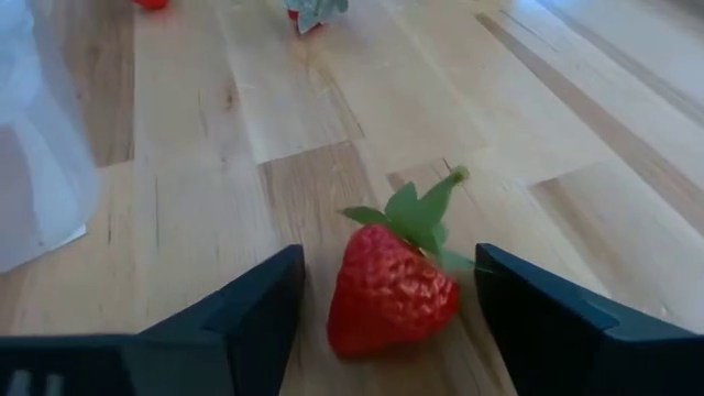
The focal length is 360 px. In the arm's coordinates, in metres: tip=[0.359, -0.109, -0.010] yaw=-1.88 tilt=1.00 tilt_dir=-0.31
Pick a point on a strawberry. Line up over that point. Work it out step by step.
Strawberry: pixel (392, 288)
Where the gripper would land: (393, 259)
Gap right in the image: about -0.002 m
Gap up in the image: about -0.019 m
Image right, in the arm's axes = (cos(yaw), sin(yaw)) = (cos(-1.88), sin(-1.88)) = (-0.304, -0.953)
Image up, in the arm's axes = (-sin(yaw), cos(yaw)) = (0.953, -0.304)
Move = gap right * image right + gap up * image up = -0.002 * (-0.304, -0.953) + (-0.019) * (0.953, -0.304) = (-0.017, 0.008) m
New position = tip + move = (0.359, -0.109) + (-0.017, 0.008) = (0.342, -0.101) m
Length of the move = sqrt((-0.017)^2 + 0.008^2) = 0.019 m
Already lined up (within 0.02 m)? 0.019 < 0.02, so yes
